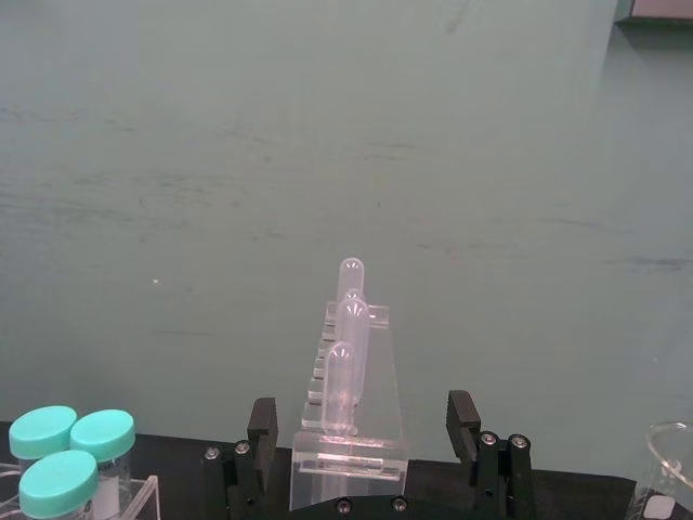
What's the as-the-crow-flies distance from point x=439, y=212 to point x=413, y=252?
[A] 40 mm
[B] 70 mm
B
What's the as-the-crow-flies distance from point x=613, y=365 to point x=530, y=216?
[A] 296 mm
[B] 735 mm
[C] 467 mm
A
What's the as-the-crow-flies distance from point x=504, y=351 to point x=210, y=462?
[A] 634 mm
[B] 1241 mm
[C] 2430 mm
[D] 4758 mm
A
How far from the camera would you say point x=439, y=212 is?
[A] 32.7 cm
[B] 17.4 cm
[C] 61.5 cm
C
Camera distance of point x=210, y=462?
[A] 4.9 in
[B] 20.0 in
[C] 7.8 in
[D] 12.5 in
A
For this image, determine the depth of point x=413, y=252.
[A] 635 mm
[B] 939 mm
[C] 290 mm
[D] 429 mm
A
